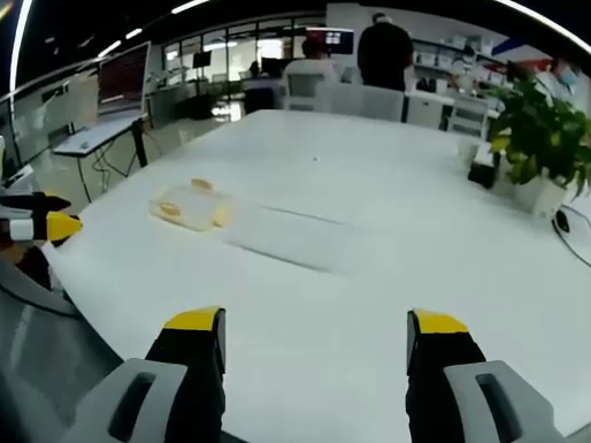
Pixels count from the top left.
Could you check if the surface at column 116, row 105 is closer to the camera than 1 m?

yes

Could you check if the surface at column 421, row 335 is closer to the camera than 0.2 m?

yes

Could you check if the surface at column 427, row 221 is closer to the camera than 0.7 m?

yes

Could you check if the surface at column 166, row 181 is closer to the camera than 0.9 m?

yes

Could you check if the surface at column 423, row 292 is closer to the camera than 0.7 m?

yes

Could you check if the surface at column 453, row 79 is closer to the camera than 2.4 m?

no

